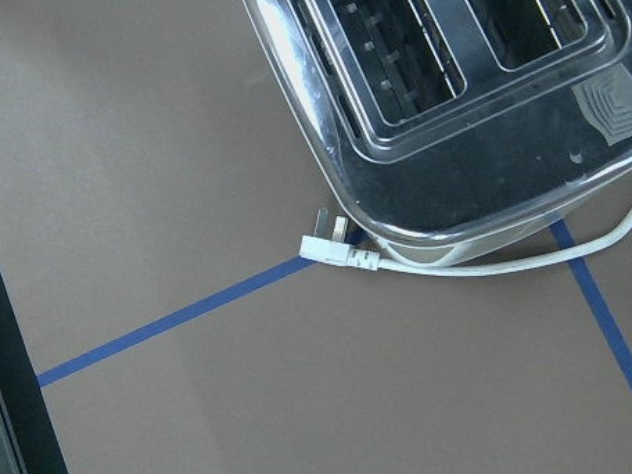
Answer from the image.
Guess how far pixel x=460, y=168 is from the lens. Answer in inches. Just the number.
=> 10.7
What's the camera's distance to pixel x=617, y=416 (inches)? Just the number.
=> 16.6
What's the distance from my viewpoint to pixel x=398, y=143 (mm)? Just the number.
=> 279
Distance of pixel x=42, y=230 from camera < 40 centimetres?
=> No.
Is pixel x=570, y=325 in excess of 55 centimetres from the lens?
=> No.
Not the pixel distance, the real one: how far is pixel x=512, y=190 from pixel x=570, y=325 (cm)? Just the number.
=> 20.1
